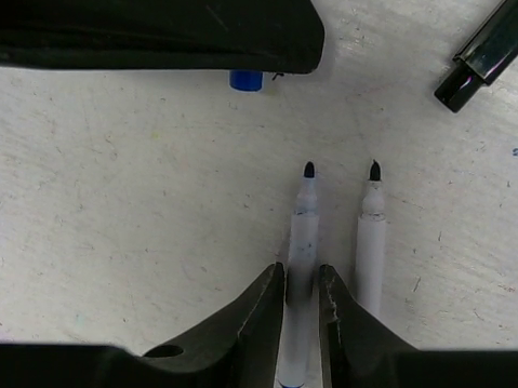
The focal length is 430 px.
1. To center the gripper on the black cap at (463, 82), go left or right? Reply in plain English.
Relative to the end effector, the black cap at (463, 82) falls on the right.
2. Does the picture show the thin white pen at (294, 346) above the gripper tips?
No.
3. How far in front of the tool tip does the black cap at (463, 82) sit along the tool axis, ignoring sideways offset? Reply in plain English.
The fingertips would draw even with the black cap at (463, 82) after a forward move of 0.9 inches.
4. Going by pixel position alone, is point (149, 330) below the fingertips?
Yes.
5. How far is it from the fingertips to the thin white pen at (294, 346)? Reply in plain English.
From the end effector fingertips to the thin white pen at (294, 346) it is 1.0 inches.
